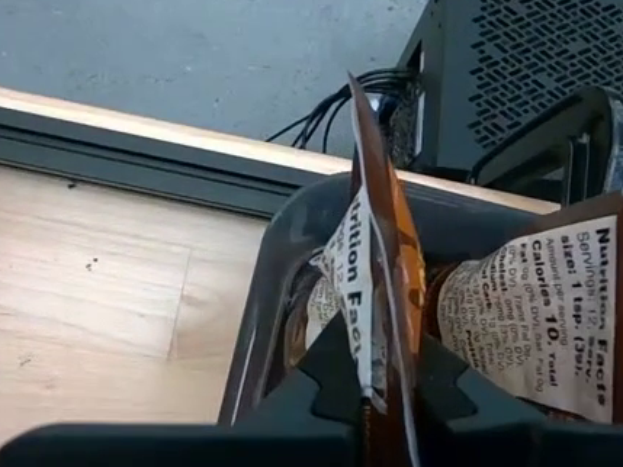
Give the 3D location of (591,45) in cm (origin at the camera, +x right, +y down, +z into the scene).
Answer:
(31.1, -20.9, 51.8)

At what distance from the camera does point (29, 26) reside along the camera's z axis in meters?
1.049

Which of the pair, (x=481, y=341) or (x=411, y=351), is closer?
(x=411, y=351)

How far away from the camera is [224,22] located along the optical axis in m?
1.081

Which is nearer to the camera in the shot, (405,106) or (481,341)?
(481,341)

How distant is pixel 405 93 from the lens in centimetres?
66.5

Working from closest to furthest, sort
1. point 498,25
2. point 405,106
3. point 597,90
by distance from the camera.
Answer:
point 597,90 → point 498,25 → point 405,106

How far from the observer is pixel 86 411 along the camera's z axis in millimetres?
182

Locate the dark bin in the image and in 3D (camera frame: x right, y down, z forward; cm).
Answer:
(267, 308), at (-1.1, 1.9, 12.1)

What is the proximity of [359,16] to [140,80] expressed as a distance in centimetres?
52.2

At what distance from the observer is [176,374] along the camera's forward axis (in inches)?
7.34

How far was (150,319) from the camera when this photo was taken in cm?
18.8

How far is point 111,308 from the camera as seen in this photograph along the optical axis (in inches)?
7.40

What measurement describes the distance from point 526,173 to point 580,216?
14.3 cm

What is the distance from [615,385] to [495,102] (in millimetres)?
475

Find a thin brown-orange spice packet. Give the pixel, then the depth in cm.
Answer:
[375,264], 8.5 cm

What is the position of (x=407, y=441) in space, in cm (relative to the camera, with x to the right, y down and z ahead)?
(1.4, 3.2, 7.0)

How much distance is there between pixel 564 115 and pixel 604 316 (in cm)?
14.3

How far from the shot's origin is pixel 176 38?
42.05 inches
